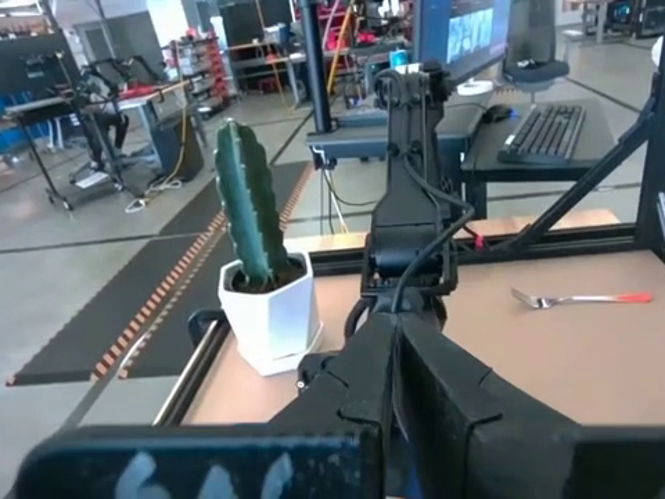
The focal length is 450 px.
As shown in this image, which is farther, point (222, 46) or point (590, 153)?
point (222, 46)

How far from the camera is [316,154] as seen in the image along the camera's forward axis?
1.409m

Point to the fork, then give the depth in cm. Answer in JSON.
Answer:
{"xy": [585, 297], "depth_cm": 69.8}

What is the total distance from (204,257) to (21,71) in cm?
326.9

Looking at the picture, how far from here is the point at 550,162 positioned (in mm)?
1045

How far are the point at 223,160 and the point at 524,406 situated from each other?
52.6 centimetres

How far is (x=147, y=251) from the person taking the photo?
3.490 meters

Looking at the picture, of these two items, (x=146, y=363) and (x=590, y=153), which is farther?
(x=146, y=363)

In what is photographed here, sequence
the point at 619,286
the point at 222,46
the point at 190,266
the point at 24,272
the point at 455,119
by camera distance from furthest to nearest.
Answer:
the point at 222,46 > the point at 24,272 > the point at 190,266 > the point at 455,119 > the point at 619,286

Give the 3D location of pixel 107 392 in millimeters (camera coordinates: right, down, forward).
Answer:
(-1054, 673, 2132)

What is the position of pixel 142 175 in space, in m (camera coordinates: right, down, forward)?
(-2.217, -0.863, 5.328)

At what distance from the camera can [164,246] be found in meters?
3.538

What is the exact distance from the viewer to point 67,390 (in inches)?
86.59

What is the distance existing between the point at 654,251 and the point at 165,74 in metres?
6.144

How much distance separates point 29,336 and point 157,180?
8.633ft

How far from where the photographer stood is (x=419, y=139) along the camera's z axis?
0.453m

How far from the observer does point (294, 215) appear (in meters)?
3.545

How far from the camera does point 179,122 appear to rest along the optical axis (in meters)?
5.316
